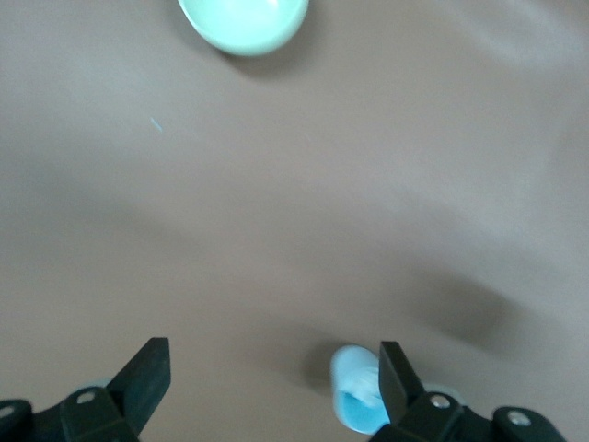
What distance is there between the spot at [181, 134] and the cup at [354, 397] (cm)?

About 36.5cm.

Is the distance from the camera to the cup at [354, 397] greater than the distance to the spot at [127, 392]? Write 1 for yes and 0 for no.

1

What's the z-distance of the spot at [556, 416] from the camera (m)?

About 0.492m.

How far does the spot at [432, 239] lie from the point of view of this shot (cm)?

Approximately 45.7cm.

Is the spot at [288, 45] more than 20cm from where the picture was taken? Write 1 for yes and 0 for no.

1

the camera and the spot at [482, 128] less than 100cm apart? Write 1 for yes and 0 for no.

1

